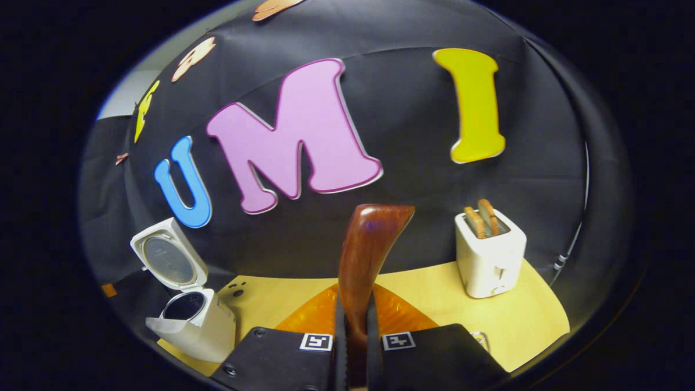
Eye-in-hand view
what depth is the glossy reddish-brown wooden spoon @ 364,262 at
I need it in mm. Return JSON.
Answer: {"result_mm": 85}
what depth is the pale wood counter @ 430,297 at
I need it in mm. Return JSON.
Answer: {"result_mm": 351}
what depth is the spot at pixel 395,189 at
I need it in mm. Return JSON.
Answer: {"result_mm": 379}
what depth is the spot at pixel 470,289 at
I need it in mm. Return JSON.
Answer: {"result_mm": 285}
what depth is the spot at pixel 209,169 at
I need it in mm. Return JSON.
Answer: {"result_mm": 381}
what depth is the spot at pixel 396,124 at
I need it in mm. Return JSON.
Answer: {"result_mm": 311}
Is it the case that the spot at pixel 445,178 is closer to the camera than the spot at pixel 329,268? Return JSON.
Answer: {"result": true}
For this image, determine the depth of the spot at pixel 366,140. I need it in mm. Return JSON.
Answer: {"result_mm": 327}
